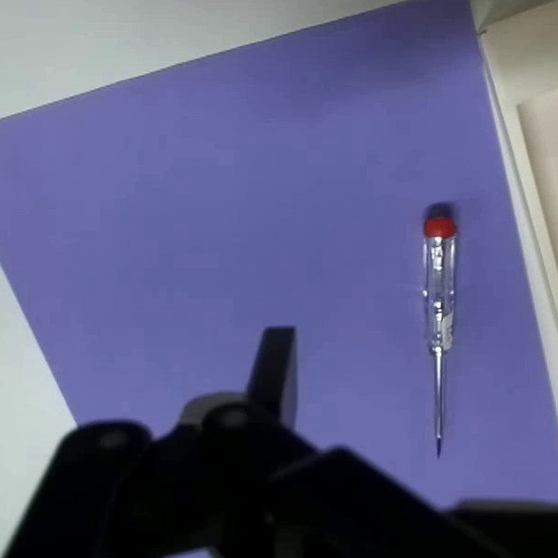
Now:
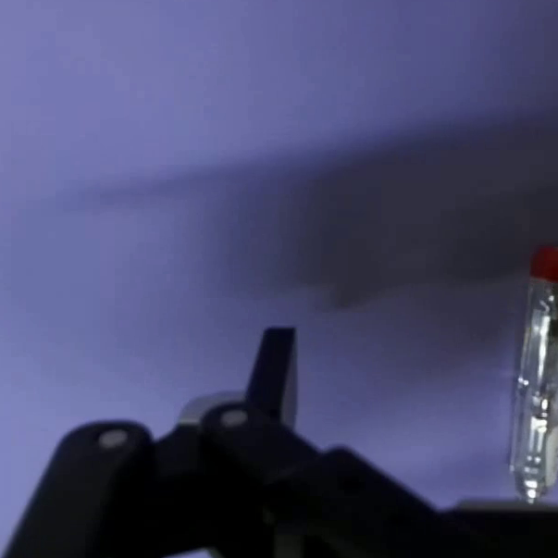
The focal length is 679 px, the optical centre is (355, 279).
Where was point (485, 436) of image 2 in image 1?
[410, 324]
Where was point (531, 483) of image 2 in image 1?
[436, 349]
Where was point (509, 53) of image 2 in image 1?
[401, 108]
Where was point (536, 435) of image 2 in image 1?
[436, 322]
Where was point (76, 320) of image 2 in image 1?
[173, 278]
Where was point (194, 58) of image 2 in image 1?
[223, 128]
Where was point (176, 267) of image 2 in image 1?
[225, 244]
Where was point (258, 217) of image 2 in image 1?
[268, 213]
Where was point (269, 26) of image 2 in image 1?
[263, 106]
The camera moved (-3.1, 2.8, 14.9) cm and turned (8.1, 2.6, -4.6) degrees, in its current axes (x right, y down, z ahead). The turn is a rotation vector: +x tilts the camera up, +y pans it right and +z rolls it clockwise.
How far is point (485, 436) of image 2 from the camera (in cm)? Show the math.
Same point in image 1: (410, 324)
Lens distortion: small
With the camera's turn undone = (410, 324) rotated by (-8.1, -2.6, 4.6) degrees = (372, 425)
Parallax in x = 372 − 485 = -113 px
Pixels from centre = 372 − 355 = 17 px
Depth = (focal length × move right − pixels from centre × move ahead) ÷ parallax = (679 × (-3.1) − 17 × 14.9) ÷ (-113) = (-2104.9 − 253.3) ÷ (-113) = -2358.2 ÷ (-113) = 20.9 cm
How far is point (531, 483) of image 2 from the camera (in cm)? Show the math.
Same point in image 1: (436, 349)
Lens distortion: small
With the camera's turn undone = (436, 349) rotated by (-8.1, -2.6, 4.6) degrees = (397, 453)
Parallax in x = 397 − 531 = -134 px
Pixels from centre = 397 − 355 = 42 px
Depth = (focal length × move right − pixels from centre × move ahead) ÷ parallax = (679 × (-3.1) − 42 × 14.9) ÷ (-134) = (-2104.9 − 625.8) ÷ (-134) = -2730.7 ÷ (-134) = 20.4 cm
